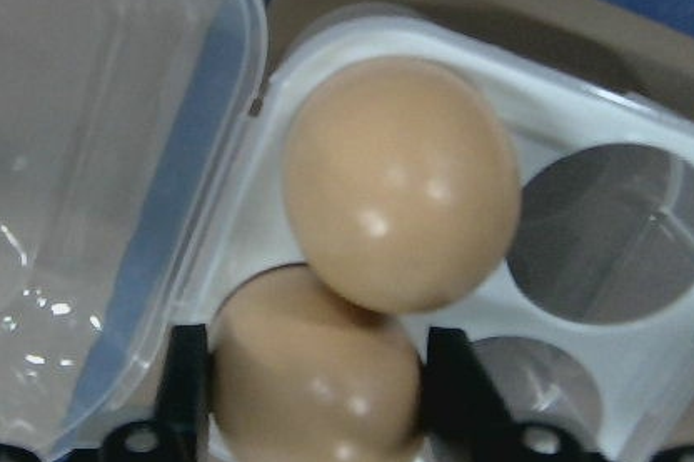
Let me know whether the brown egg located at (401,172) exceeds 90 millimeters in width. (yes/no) No
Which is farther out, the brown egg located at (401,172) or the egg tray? The egg tray
